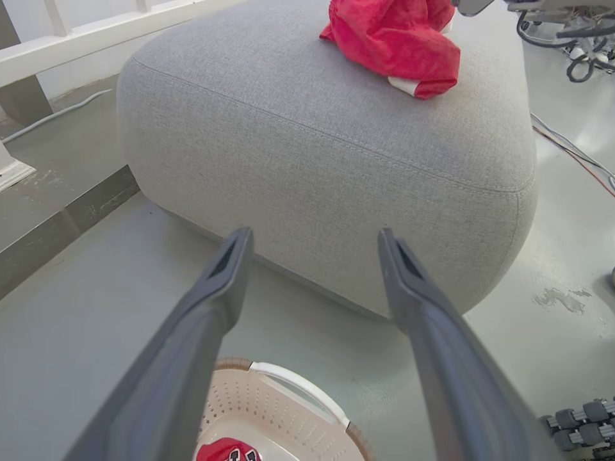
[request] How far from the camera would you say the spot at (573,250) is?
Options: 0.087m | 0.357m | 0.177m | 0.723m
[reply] 0.723m
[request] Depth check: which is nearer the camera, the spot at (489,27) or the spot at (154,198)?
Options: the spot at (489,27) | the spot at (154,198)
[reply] the spot at (154,198)
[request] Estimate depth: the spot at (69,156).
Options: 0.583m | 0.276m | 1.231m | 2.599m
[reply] 0.583m
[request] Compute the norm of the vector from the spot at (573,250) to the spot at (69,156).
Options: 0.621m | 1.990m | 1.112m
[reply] 1.112m
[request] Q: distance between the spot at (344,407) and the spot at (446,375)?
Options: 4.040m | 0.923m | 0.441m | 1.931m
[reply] 0.441m
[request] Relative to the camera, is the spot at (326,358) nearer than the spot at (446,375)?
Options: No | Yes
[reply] No
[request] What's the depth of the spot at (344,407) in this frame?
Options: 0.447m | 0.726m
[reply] 0.447m
